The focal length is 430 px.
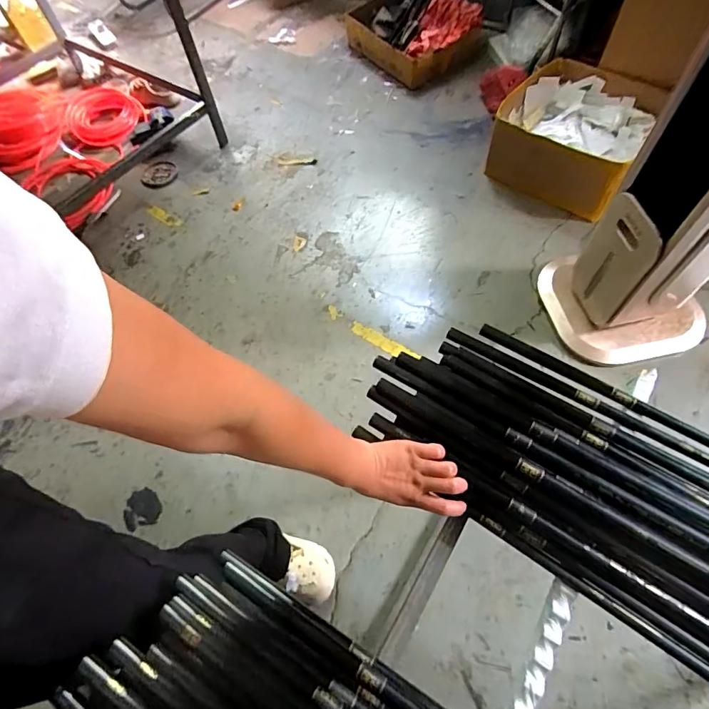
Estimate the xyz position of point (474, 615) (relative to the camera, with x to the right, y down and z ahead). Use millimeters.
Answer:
(260, 566, 924)

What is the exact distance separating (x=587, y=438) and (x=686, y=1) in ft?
4.42

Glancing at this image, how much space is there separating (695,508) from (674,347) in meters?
0.79

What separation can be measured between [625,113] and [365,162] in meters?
0.87

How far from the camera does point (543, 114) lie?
1.46m

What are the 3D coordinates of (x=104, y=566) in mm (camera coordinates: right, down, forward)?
(-260, 221, 445)

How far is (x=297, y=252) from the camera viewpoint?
1.43 m

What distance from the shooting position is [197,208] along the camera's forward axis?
60.43 inches

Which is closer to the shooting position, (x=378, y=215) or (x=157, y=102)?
(x=378, y=215)

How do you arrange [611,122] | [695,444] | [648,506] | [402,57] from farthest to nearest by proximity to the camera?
[402,57], [611,122], [695,444], [648,506]

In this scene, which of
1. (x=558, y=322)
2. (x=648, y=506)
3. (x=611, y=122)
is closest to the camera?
(x=648, y=506)

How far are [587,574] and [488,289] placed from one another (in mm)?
901

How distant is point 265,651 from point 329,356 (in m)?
0.82

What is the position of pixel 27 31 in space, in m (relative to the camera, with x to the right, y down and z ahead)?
(-1.426, -1.407, 1.862)

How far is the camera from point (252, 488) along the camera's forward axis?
1068 mm

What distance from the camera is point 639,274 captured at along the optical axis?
97.6 centimetres

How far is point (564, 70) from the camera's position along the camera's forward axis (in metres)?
1.42

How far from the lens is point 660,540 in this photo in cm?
47.4

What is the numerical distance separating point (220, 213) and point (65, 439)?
34.22 inches

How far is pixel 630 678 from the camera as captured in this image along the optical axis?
2.779 ft

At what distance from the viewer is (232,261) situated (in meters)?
1.45

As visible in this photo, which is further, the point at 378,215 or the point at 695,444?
the point at 378,215
